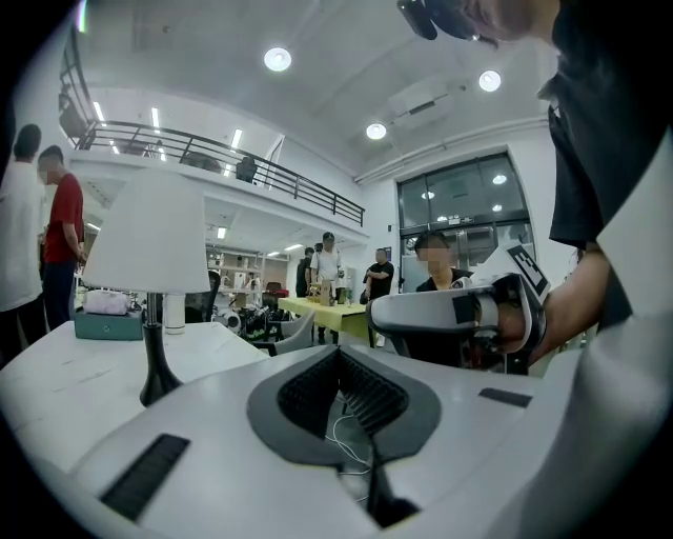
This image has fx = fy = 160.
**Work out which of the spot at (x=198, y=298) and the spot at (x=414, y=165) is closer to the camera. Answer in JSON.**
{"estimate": "spot at (x=198, y=298)"}

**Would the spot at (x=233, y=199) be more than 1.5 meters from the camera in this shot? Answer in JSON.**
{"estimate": true}

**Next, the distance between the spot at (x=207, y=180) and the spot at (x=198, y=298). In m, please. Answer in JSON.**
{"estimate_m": 2.55}

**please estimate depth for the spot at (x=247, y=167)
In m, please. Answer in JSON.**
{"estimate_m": 2.83}

